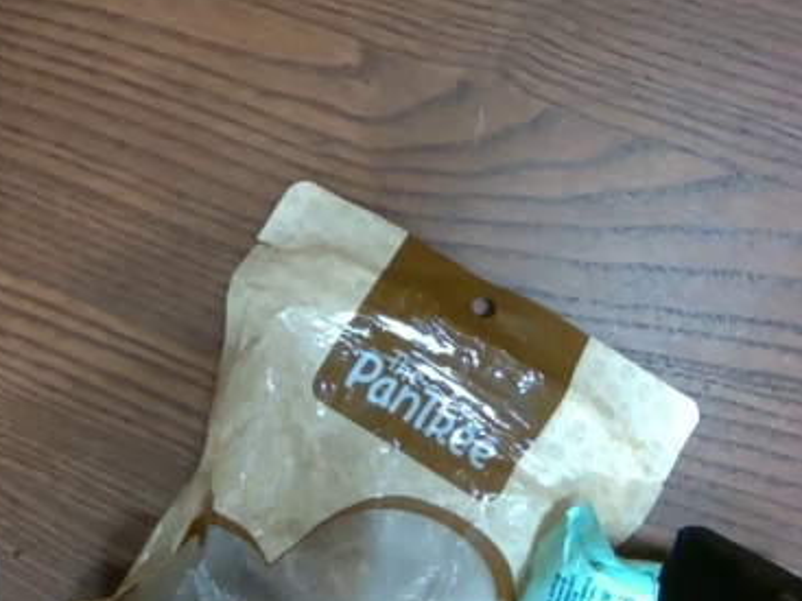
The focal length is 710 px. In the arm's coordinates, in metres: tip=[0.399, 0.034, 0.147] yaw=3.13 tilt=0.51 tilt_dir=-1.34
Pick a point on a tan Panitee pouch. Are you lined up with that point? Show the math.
Tan Panitee pouch: at (427, 416)
Going straight down, the gripper lands at: (369, 433)
Error right in the picture ~ 0.018 m
Error up in the picture ~ 0.005 m
Picture right, in the arm's axes = (cos(yaw), sin(yaw)) = (cos(3.13), sin(3.13)) = (-1.000, 0.012)
Picture up, in the arm's axes = (-sin(yaw), cos(yaw)) = (-0.012, -1.000)
Move = error right * picture right + error up * picture up = 0.018 * (-1.000, 0.012) + 0.005 * (-0.012, -1.000) = (-0.018, -0.005) m
Target = tip + move = (0.399, 0.034) + (-0.018, -0.005) = (0.381, 0.029) m
Length of the move = sqrt((-0.018)**2 + (-0.005)**2) = 0.019 m
Lined up (within 0.02 m)? 0.019 < 0.02, so yes
